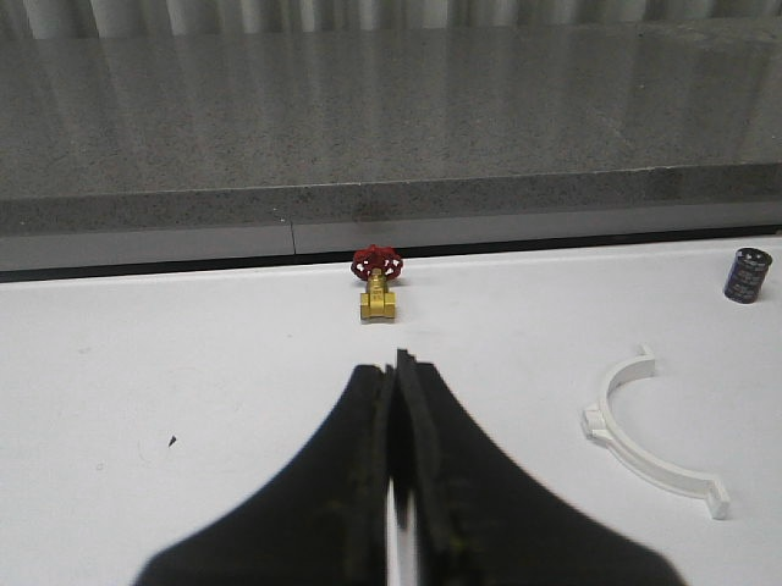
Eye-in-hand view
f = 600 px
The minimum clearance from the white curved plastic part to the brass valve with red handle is 19 centimetres.
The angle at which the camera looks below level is 37°.
